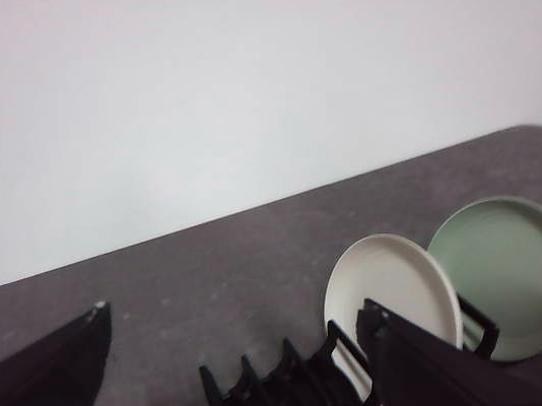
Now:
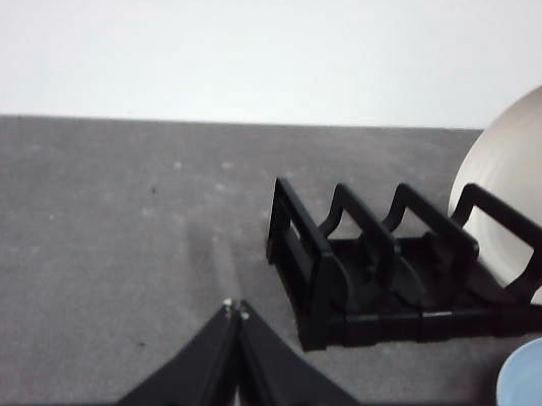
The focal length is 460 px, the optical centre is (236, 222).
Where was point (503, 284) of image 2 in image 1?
[362, 400]
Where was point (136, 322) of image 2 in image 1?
out of view
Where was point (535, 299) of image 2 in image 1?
out of view
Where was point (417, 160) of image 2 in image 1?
[311, 240]
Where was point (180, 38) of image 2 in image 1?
[95, 192]
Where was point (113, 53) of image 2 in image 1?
[43, 221]
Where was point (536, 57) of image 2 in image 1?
[386, 111]
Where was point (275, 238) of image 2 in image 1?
[210, 401]
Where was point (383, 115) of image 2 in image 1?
[279, 190]
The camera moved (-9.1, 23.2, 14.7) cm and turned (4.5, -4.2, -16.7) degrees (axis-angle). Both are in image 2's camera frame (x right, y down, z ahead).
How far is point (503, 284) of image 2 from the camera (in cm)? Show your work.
Same point in image 1: (362, 400)
Lens distortion: small
Without the rotation = (362, 400) rotated by (-4.5, 4.2, 16.7) degrees = (338, 482)
Disparity in y = 482 − 284 = 198 px
Pixels from centre = 482 − 222 = 260 px
Depth = (focal length × move down − pixels from centre × move ahead) ÷ disparity = (460 × 23.2 − 260 × 14.7) ÷ 198 = (10672 − 3822) ÷ 198 = 6850 ÷ 198 = 34.6 cm
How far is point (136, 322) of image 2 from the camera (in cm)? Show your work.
Same point in image 1: out of view, so can't triangulate
Depth ≈ 32.2 cm
